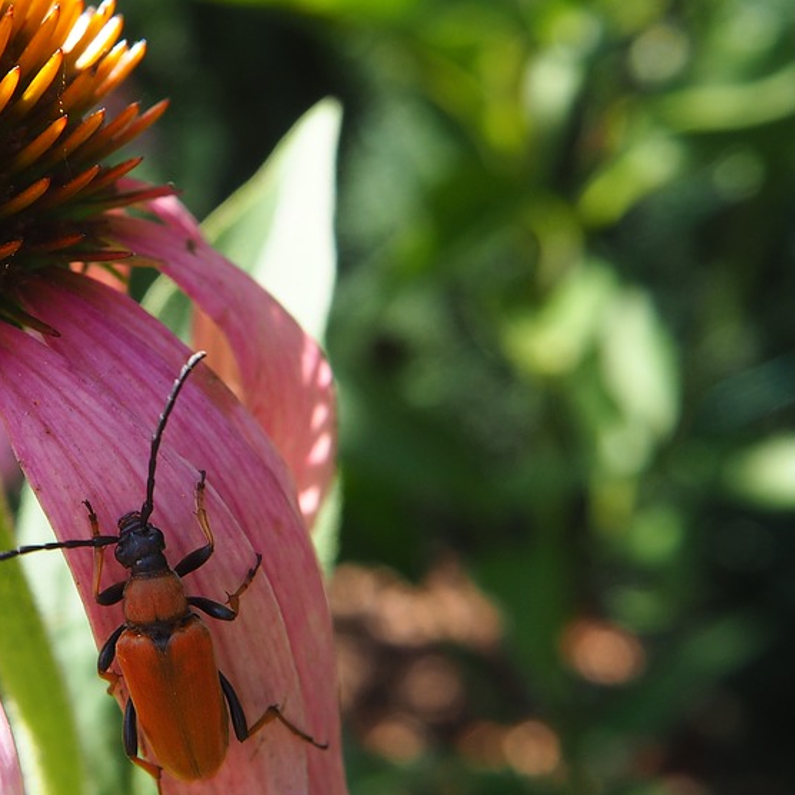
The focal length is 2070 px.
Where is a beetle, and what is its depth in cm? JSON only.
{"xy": [165, 634], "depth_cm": 12.6}
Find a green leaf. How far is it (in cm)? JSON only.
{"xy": [279, 225], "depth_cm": 16.2}
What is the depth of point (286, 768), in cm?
12.7
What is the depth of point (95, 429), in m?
0.13
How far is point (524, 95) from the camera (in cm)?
31.8
